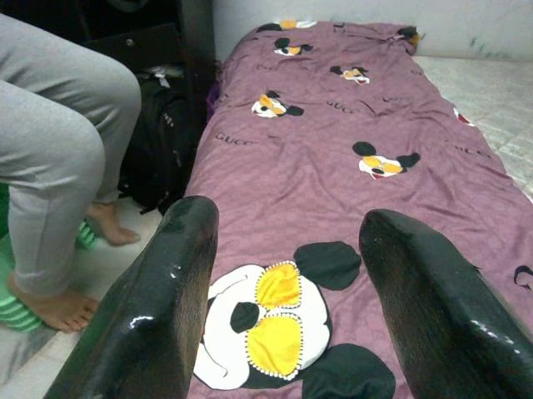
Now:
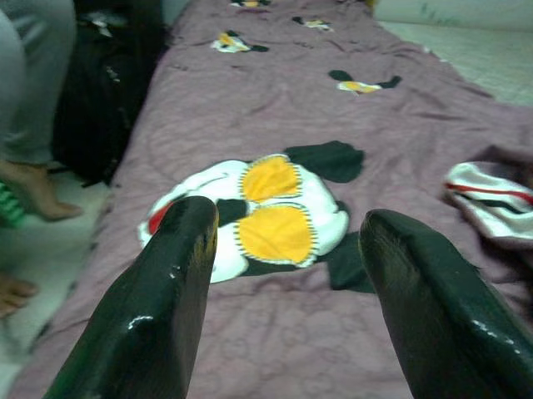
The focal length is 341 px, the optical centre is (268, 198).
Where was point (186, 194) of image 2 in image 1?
[215, 297]
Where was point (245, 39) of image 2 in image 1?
[283, 100]
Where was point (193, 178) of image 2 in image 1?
[221, 280]
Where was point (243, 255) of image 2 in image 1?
[248, 363]
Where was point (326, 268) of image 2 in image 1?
[302, 386]
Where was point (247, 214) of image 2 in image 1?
[256, 323]
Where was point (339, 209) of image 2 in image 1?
[326, 323]
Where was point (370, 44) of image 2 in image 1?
[401, 102]
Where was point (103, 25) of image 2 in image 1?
[162, 76]
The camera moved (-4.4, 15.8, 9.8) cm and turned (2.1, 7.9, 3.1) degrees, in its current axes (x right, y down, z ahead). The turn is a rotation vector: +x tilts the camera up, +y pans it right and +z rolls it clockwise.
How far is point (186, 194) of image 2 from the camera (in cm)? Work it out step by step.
Same point in image 1: (215, 297)
Lens distortion: small
With the camera's turn undone = (215, 297) rotated by (-2.1, -7.9, -3.1) degrees = (171, 318)
Shift in y = 318 - 194 = 124 px
Pixels from centre = 318 - 198 = 120 px
Depth = (focal length × move down - pixels from centre × move ahead) / shift = (341 × 15.8 - 120 × 9.8) / 124 = (5387.8 - 1176) / 124 = 4211.8 / 124 = 34.0 cm
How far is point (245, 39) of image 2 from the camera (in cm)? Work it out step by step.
Same point in image 1: (283, 100)
Lens distortion: small
With the camera's turn undone = (283, 100) rotated by (-2.1, -7.9, -3.1) degrees = (231, 114)
Shift in y = 114 - 39 = 75 px
Pixels from centre = 114 - 198 = -84 px
Depth = (focal length × move down - pixels from centre × move ahead) / shift = (341 × 15.8 - (-84) × 9.8) / 75 = (5387.8 - (-823.2)) / 75 = 6211 / 75 = 82.8 cm
